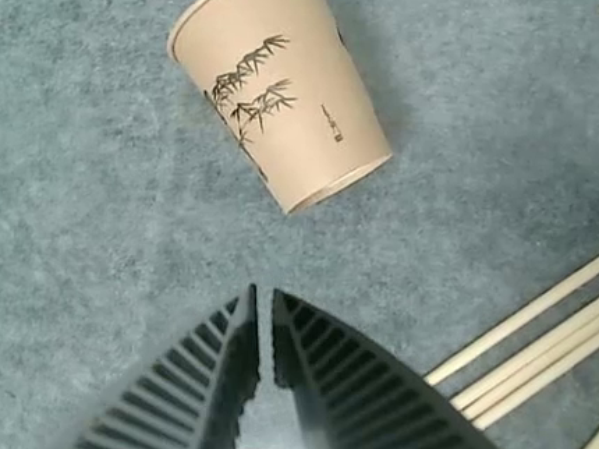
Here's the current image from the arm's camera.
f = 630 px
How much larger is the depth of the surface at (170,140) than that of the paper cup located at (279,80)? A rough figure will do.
The surface at (170,140) sits 71 mm further back.
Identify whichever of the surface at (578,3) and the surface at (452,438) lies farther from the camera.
The surface at (578,3) is further away.
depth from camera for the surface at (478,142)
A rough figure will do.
Around 290 mm.
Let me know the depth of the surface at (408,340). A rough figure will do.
Depth: 284 mm.
